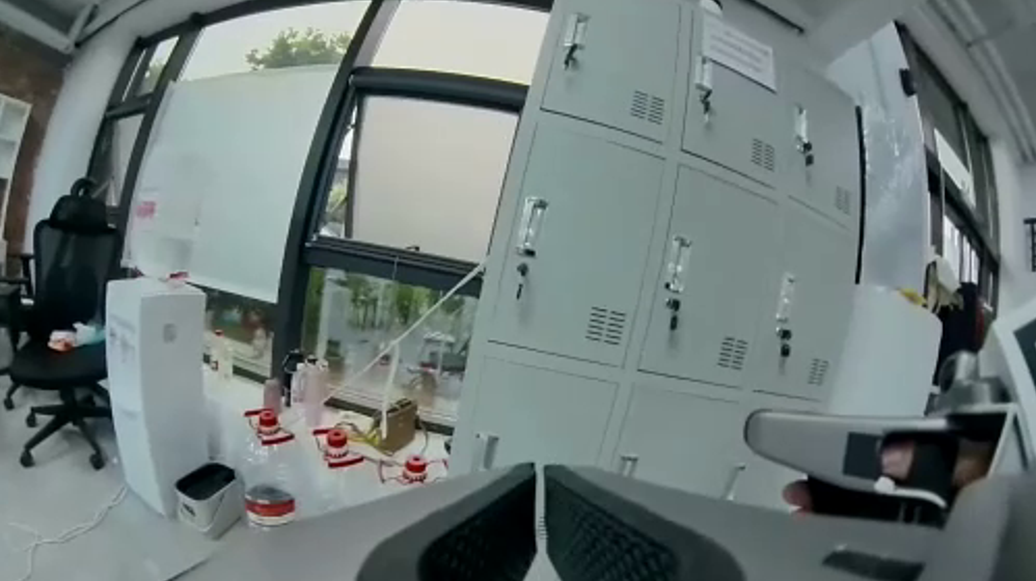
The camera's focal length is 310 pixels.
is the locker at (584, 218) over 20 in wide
No.
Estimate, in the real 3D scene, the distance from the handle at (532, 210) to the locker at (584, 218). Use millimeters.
approx 96 mm
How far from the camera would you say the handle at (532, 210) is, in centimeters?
Estimated at 55.5 cm.
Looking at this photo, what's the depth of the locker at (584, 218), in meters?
Somewhere near 0.563 m.
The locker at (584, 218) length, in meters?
0.413 m, roughly.
